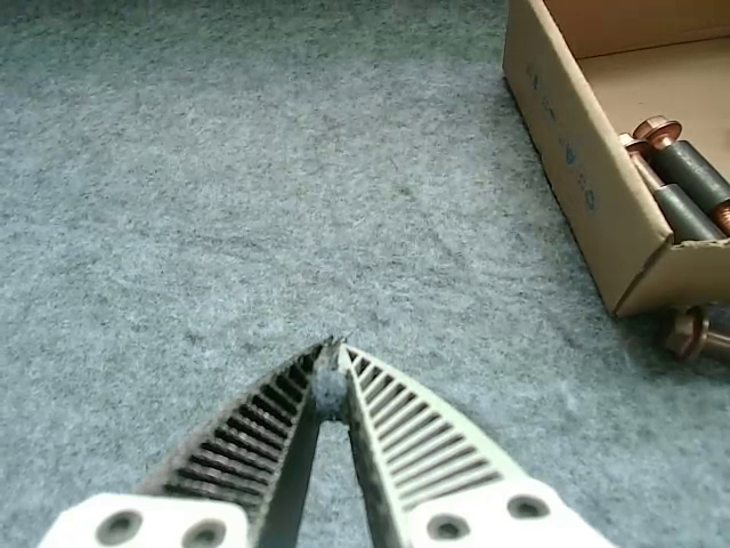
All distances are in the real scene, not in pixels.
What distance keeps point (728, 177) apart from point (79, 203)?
0.988 ft

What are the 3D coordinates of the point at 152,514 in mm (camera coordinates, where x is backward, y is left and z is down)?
(-73, 30, 34)

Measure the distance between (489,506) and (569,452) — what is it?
111mm

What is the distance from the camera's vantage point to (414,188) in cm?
24.0

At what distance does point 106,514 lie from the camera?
7.3 cm

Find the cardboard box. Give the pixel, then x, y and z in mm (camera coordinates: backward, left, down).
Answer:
(570,150), at (-204, -81, -49)

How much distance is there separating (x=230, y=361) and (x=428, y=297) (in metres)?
0.082

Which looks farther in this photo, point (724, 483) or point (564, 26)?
point (564, 26)

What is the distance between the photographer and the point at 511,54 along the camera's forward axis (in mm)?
256

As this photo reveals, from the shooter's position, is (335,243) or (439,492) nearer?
(439,492)

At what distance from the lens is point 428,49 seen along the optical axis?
0.971 feet

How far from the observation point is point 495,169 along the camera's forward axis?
0.242m

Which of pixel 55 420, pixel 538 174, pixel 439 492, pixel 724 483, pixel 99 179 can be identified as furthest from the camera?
pixel 99 179

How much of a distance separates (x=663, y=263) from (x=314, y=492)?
134 millimetres

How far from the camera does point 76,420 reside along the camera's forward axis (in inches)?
7.65

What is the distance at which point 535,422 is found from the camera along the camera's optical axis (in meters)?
0.178

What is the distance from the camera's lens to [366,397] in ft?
0.360

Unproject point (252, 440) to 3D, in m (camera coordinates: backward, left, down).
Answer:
(-0.094, 0.021, 0.030)
